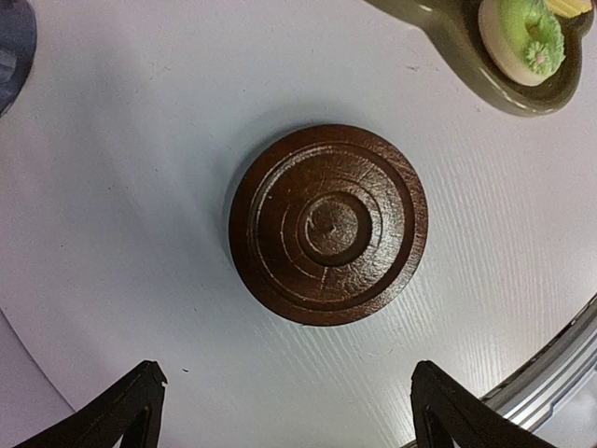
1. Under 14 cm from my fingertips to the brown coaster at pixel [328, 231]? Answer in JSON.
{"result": true}
